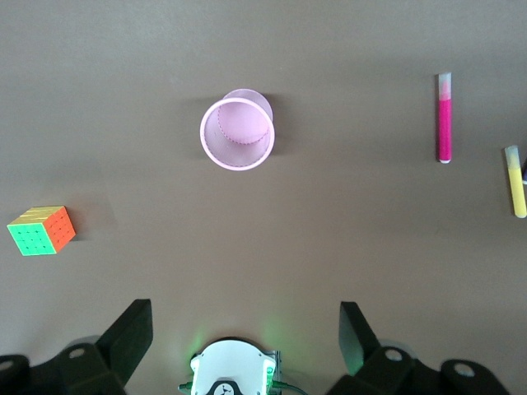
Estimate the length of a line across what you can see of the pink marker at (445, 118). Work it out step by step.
Real size ≈ 12.9 cm
Endpoints: (445, 73), (445, 163)
Size in the image = 163 − 73 = 90 px
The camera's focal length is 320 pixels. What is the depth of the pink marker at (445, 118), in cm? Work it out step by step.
Depth = focal length × real size ÷ size in the image = 320 × 12.9 ÷ 90 = 45.9 cm
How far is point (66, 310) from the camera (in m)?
0.664
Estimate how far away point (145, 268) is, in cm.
60.6
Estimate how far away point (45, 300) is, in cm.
65.4
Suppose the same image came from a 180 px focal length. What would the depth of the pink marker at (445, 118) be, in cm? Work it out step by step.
Depth = focal length × real size ÷ size in the image = 180 × 12.9 ÷ 90 = 25.8 cm
